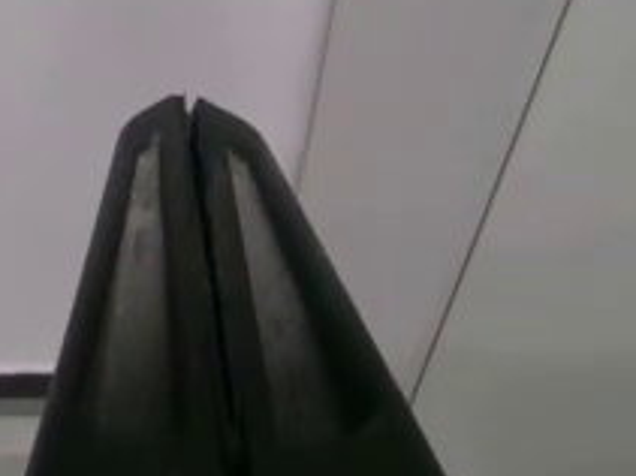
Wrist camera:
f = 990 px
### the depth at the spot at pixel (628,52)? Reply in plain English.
The distance from the camera to the spot at pixel (628,52) is 46.5 centimetres.

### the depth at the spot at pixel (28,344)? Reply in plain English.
The distance from the camera to the spot at pixel (28,344) is 104.4 centimetres.

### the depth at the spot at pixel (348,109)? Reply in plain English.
The distance from the camera to the spot at pixel (348,109) is 76.2 centimetres.

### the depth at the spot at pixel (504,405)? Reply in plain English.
The distance from the camera to the spot at pixel (504,405) is 68.5 centimetres.

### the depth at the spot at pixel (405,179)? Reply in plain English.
The distance from the camera to the spot at pixel (405,179) is 64.2 centimetres.

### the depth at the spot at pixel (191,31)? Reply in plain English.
The distance from the camera to the spot at pixel (191,31) is 78.6 centimetres.

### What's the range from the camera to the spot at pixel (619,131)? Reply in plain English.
In this image, the depth of the spot at pixel (619,131) is roughly 50.2 centimetres.

